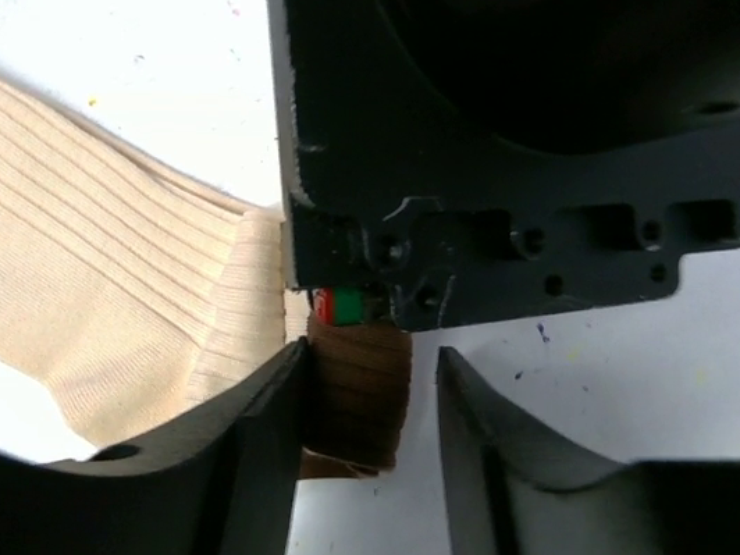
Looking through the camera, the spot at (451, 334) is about 173 mm away.
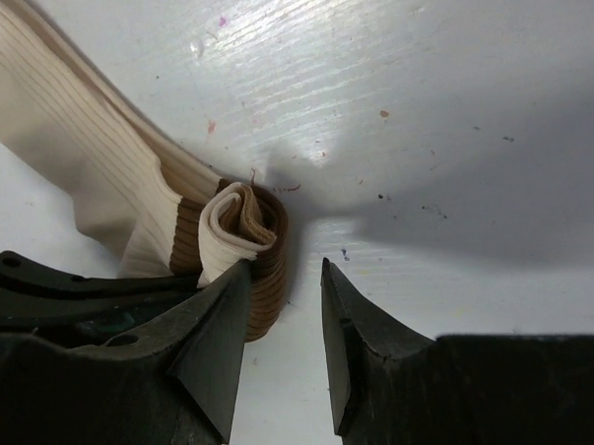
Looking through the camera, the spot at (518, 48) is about 108 mm away.
